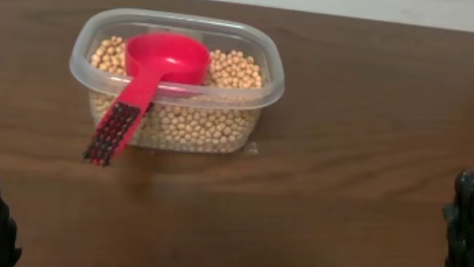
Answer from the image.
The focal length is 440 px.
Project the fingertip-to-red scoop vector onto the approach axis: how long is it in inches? 10.0 inches from the fingertips.
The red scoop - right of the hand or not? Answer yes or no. no
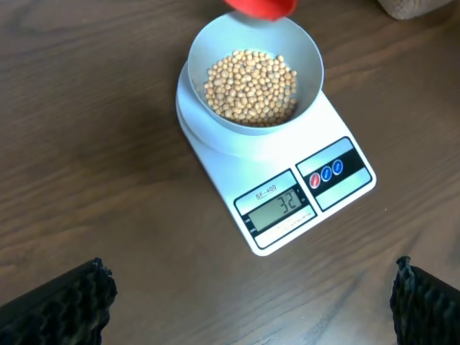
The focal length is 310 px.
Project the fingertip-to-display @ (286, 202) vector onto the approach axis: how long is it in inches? 7.7 inches from the fingertips.
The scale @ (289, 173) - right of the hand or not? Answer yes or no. yes
